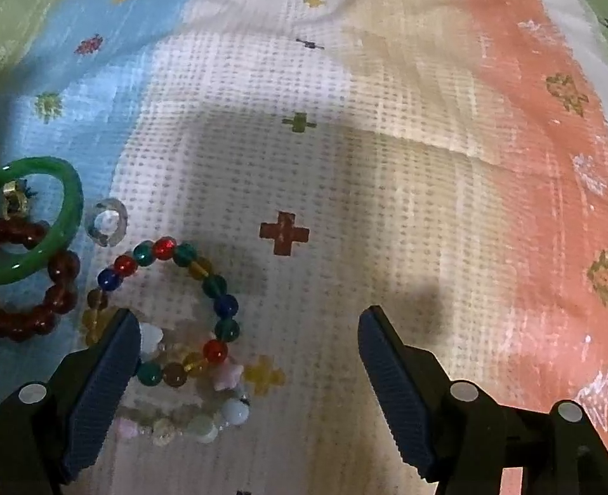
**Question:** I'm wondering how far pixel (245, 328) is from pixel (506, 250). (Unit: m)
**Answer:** 0.128 m

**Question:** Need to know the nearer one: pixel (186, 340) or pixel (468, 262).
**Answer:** pixel (186, 340)

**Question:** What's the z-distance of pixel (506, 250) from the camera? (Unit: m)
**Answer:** 0.174 m

